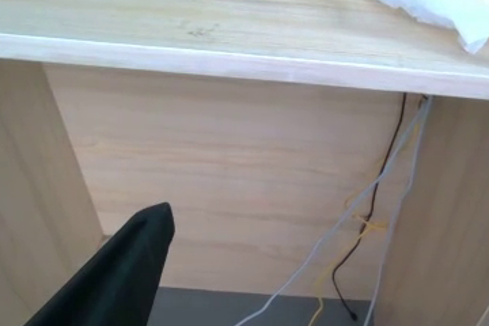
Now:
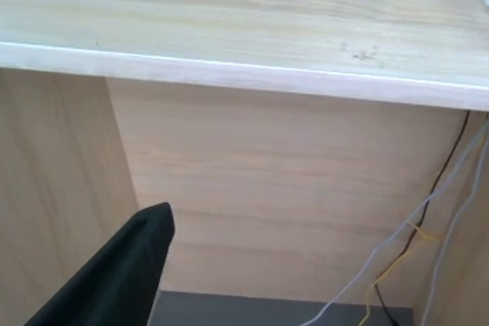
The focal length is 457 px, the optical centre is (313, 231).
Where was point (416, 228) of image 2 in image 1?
[365, 220]
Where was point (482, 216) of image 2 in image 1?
[420, 206]
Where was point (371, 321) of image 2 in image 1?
[325, 313]
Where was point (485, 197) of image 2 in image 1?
[422, 187]
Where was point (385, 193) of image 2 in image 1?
[331, 184]
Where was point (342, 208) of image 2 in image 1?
[291, 199]
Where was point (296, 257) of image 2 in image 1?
[251, 249]
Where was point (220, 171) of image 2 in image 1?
[167, 163]
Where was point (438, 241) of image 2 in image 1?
[388, 232]
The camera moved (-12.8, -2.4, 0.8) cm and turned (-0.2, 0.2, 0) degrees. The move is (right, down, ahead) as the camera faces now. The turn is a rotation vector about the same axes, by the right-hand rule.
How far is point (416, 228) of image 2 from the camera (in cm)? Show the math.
Same point in image 1: (365, 220)
Lens distortion: small
With the camera's turn undone = (365, 220) rotated by (0.2, -0.2, 0) degrees = (363, 218)
Shift in x = 363 - 416 = -53 px
Pixels from centre = 363 - 313 = 50 px
Depth = (focal length * move right - pixels from centre * move ahead) / shift = (457 * (-12.8) - 50 * 0.8) / (-53) = (-5849.6 - 40) / (-53) = -5889.6 / (-53) = 111.1 cm
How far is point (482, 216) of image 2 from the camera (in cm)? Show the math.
Same point in image 1: (420, 206)
Lens distortion: small
With the camera's turn undone = (420, 206) rotated by (0.2, -0.2, 0) degrees = (418, 204)
Shift in x = 418 - 482 = -64 px
Pixels from centre = 418 - 313 = 105 px
Depth = (focal length * move right - pixels from centre * move ahead) / shift = (457 * (-12.8) - 105 * 0.8) / (-64) = (-5849.6 - 84) / (-64) = -5933.6 / (-64) = 92.7 cm
